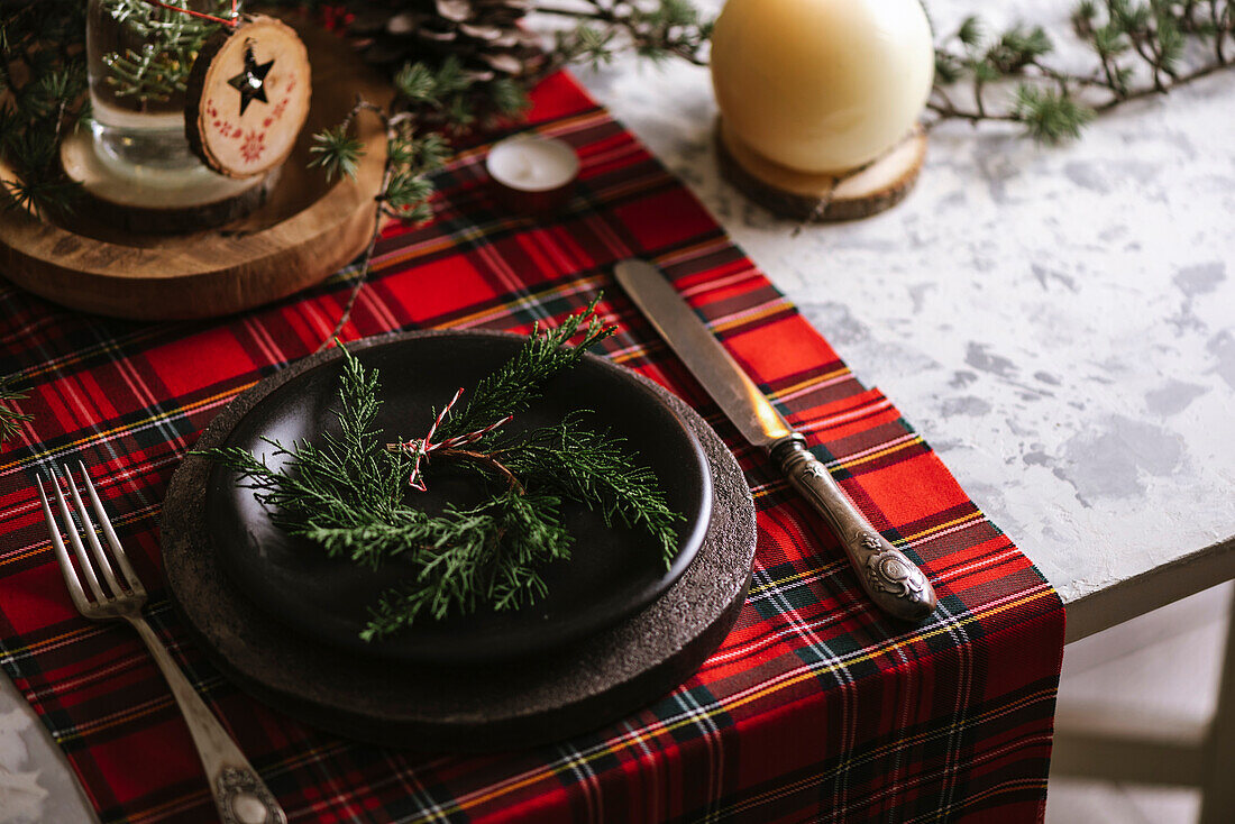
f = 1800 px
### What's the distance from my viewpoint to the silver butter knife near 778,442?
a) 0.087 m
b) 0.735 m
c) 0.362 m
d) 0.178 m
b)

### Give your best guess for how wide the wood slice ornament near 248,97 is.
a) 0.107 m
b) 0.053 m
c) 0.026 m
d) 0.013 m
b)

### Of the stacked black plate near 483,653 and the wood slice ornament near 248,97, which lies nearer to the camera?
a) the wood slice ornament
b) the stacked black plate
b)

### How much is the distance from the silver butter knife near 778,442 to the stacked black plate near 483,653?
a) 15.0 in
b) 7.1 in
b)

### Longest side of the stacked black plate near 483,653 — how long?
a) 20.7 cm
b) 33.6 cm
a)

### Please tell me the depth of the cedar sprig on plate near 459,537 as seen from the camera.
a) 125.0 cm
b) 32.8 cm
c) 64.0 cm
c)

